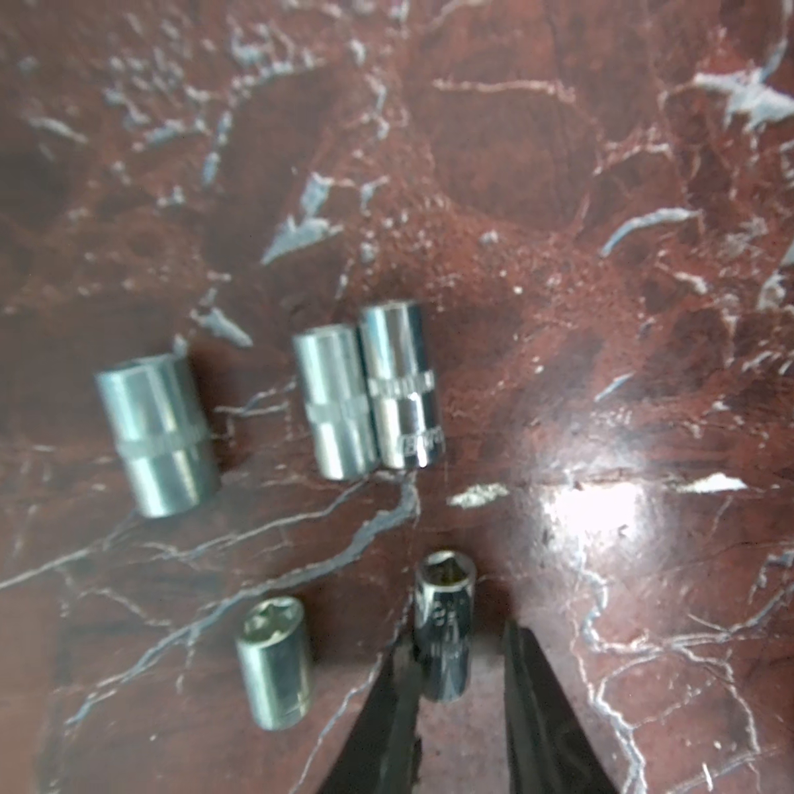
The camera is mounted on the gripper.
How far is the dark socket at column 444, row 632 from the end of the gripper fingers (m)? ~0.011 metres
